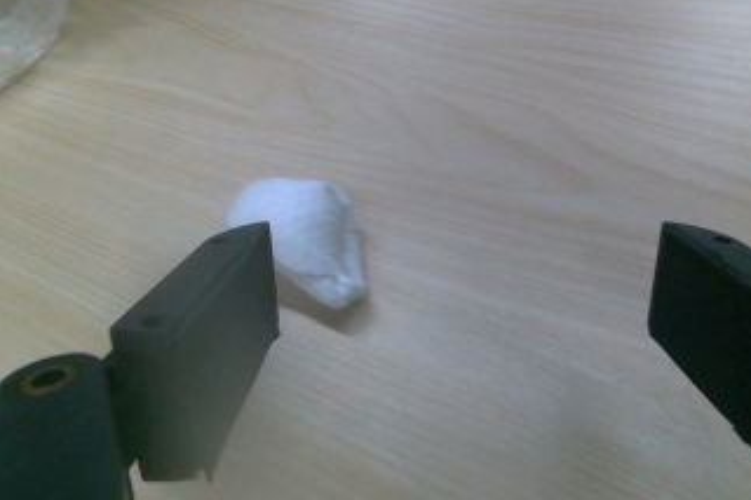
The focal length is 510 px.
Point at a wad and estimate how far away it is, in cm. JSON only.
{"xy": [303, 238], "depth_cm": 14.0}
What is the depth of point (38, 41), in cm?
22.0
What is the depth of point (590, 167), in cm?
17.1
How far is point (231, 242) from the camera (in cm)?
8.8
